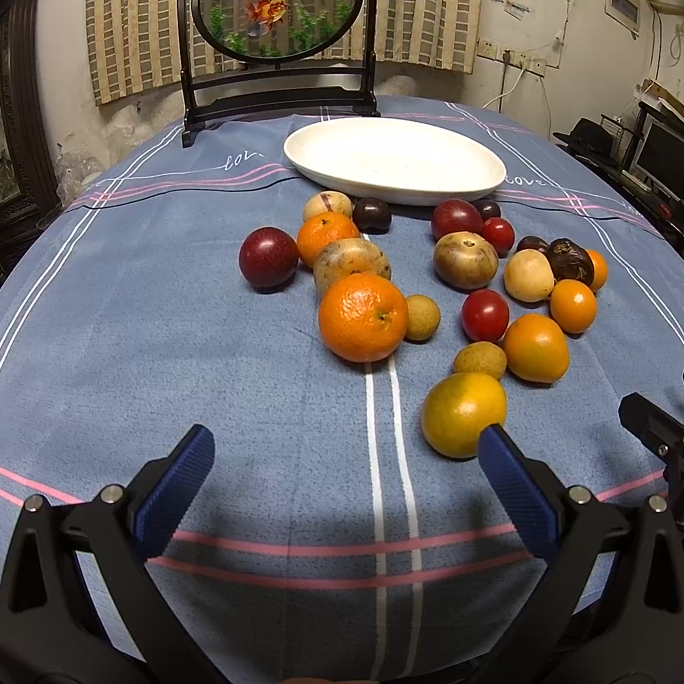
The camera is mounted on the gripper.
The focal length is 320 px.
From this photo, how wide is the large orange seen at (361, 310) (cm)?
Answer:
Close to 4.4 cm.
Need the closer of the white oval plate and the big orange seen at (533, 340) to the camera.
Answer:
The nearer one is the big orange.
